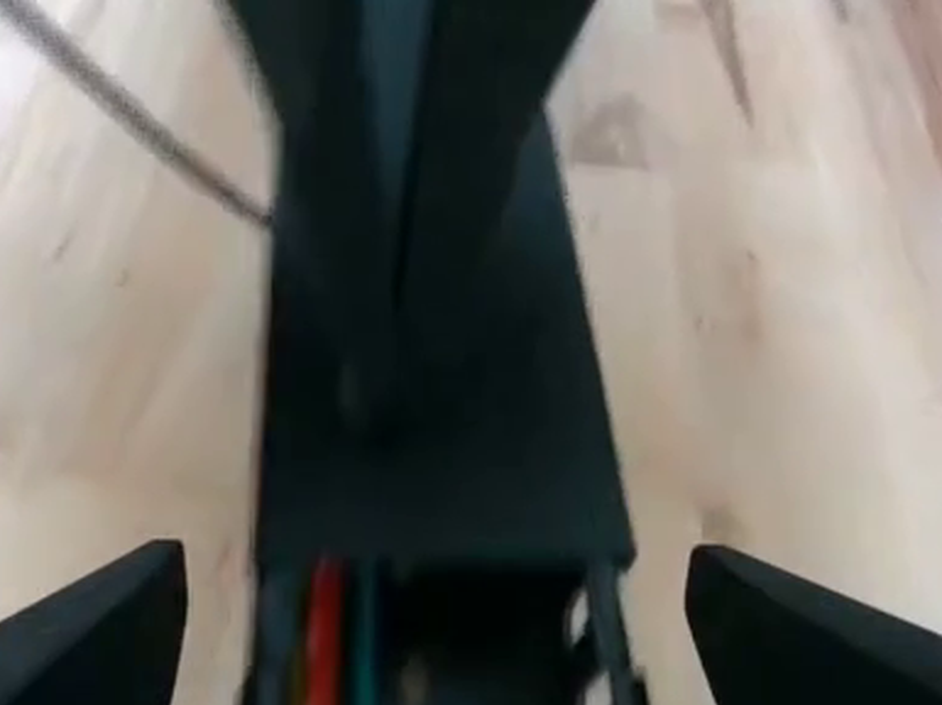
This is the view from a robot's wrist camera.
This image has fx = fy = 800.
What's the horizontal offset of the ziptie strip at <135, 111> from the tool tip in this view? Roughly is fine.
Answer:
81 mm to the left
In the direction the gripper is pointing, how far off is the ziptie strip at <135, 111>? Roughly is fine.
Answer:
153 mm
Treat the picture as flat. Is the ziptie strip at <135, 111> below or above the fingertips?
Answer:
above
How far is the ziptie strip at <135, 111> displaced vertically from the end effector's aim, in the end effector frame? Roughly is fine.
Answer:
69 mm up
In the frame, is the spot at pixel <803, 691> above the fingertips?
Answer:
no
